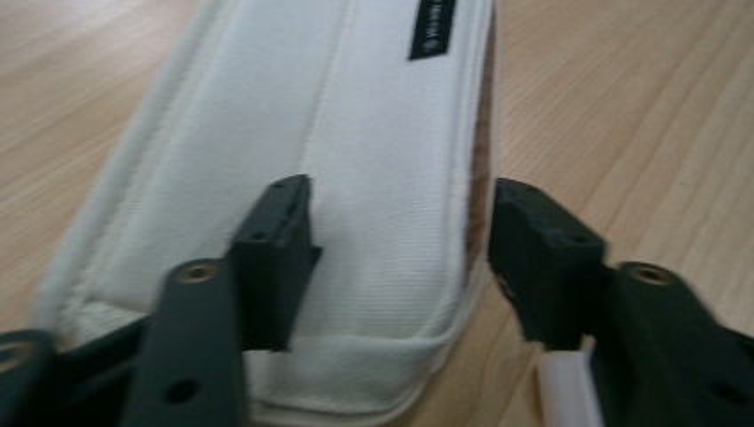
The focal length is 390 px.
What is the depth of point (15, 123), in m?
0.145
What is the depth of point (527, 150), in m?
0.154
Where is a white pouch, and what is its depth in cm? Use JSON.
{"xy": [292, 93], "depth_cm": 15.0}
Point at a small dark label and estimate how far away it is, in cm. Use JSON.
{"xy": [433, 27], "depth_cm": 15.5}
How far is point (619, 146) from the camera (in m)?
0.157
